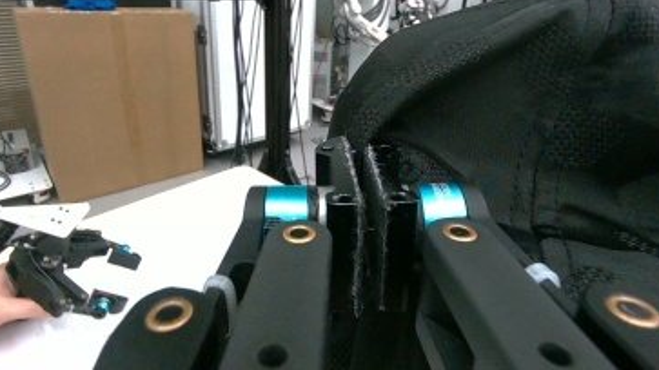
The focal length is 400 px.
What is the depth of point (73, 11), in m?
1.722
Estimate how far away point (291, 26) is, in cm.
151.3
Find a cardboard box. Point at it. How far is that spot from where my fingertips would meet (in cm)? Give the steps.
Where the fingertips would meet: pixel (344, 175), depth: about 11.2 cm
Cardboard box: pixel (109, 58), depth: about 185.5 cm
Forward = object depth - fingertip depth = 185.5 - 11.2 = 174.3 cm
Right of the fingertips: about -97.1 cm
Down from the fingertips: about -44.6 cm
Total distance = sqrt(forward^2 + right^2 + down^2) = sqrt(174.3^2 + (-97.1)^2 + (-44.6)^2) = 204.4 cm
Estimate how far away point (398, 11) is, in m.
3.231
